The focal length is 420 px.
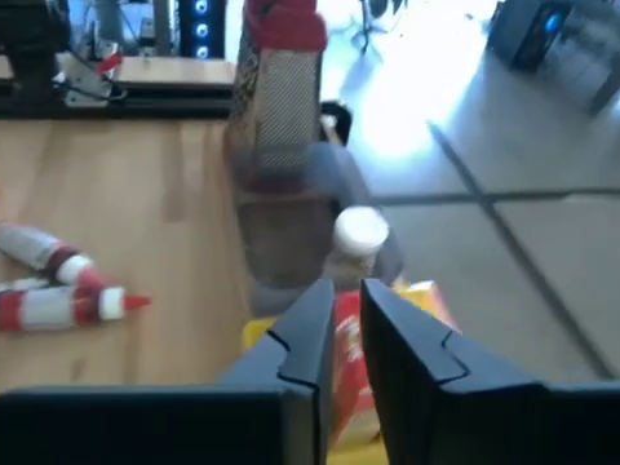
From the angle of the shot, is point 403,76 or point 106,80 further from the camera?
point 403,76

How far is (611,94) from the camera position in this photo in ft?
8.99

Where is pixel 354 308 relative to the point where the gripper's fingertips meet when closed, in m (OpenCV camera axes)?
(0.018, 0.032, 0.169)

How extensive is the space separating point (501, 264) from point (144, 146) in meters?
1.56

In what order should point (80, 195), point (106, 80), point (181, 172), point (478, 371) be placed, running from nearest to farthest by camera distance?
point (478, 371), point (80, 195), point (181, 172), point (106, 80)

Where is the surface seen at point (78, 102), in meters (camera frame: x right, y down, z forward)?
(-0.313, -0.175, 0.565)

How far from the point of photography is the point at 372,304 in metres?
0.09

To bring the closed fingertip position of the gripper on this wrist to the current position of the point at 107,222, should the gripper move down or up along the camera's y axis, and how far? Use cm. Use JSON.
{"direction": "up", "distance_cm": 2.8}

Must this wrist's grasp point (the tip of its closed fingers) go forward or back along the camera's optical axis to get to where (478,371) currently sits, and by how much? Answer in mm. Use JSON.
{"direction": "back", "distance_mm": 48}

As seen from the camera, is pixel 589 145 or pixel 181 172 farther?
pixel 589 145

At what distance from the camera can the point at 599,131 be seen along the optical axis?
266.3 centimetres

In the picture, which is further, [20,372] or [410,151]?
[410,151]

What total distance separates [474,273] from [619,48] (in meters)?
2.21

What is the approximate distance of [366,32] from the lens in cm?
303.2

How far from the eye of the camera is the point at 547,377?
1388mm

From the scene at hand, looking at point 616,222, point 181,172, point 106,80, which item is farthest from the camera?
point 616,222

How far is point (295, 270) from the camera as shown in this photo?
0.45m

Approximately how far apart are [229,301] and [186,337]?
0.05m

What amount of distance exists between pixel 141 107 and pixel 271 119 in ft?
0.77

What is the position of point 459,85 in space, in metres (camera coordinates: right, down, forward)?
(1.006, -0.988, 2.794)

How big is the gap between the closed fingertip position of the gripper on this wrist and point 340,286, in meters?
0.26

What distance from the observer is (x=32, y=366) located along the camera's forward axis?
0.34 meters

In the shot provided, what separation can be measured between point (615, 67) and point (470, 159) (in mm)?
1446

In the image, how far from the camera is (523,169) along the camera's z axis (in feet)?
7.28

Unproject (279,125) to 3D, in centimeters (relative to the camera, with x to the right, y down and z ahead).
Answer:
(-3.4, -11.9, 47.0)

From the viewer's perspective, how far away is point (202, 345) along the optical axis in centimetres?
37.9

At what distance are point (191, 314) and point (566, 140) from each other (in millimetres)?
2780
